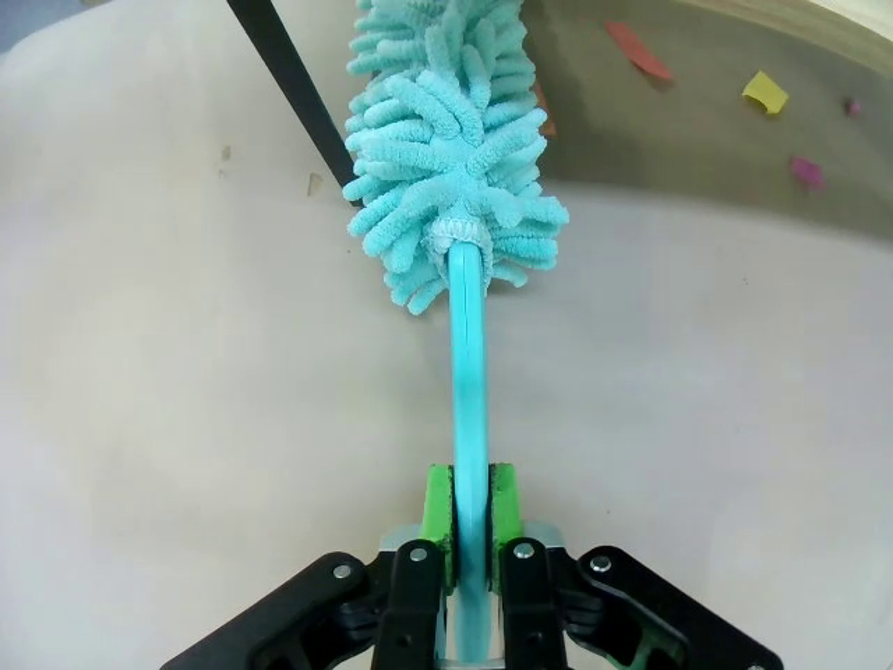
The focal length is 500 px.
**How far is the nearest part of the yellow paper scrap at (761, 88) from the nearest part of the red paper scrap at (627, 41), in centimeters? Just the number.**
4.8

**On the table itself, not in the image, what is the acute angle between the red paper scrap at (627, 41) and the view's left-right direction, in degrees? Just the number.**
59

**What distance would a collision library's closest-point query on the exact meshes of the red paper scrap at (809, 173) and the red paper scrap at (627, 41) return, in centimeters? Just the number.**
8.9

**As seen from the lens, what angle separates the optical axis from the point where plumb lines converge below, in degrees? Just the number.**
8

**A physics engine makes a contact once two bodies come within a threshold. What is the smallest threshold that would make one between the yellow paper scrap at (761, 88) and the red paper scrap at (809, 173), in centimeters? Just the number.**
3.1

